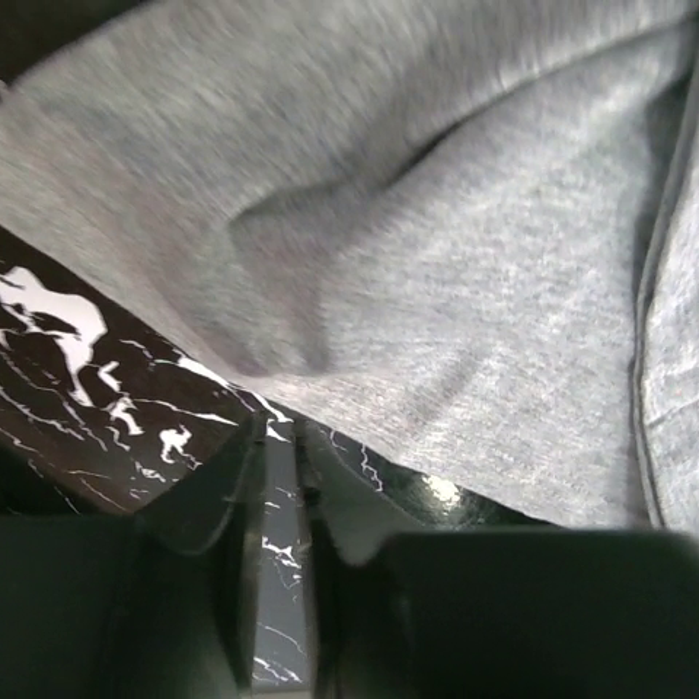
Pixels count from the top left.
1. fingertips to the shirt @ <431, 262>, forward component along the tool axis only? No need to be exact.
0.01 m
2. On which side, left or right, of the fingers is the shirt @ <431, 262>?
right
